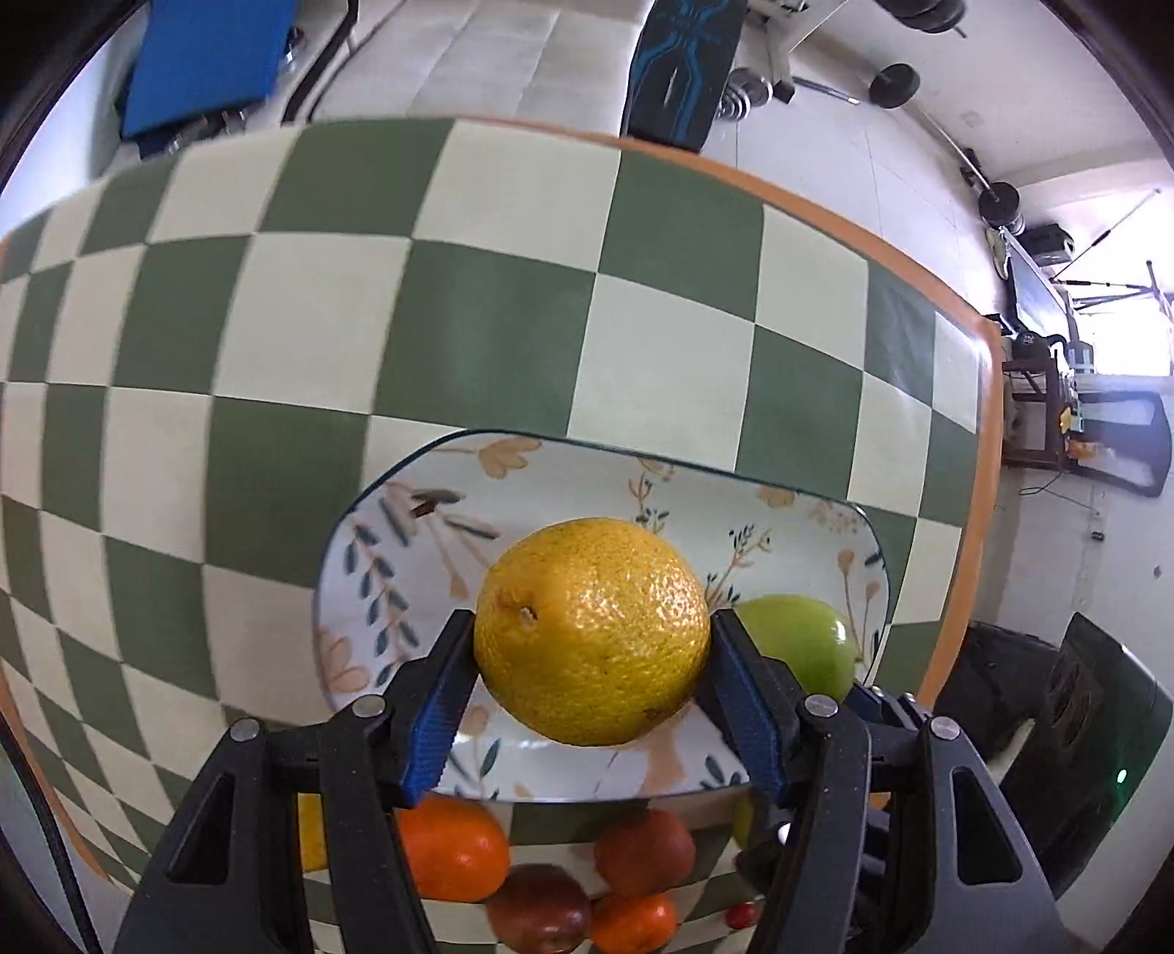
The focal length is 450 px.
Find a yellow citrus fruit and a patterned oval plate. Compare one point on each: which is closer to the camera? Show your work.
Yellow citrus fruit: pixel (593, 617), depth ≈ 9.3 cm
Patterned oval plate: pixel (397, 571), depth ≈ 15.8 cm
Compare the depths: 9.3 < 15.8
Closer to the camera: yellow citrus fruit
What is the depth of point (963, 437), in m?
0.251
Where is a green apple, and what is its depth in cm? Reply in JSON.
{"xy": [800, 630], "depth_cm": 13.5}
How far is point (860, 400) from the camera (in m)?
0.217
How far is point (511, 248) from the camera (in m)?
0.163
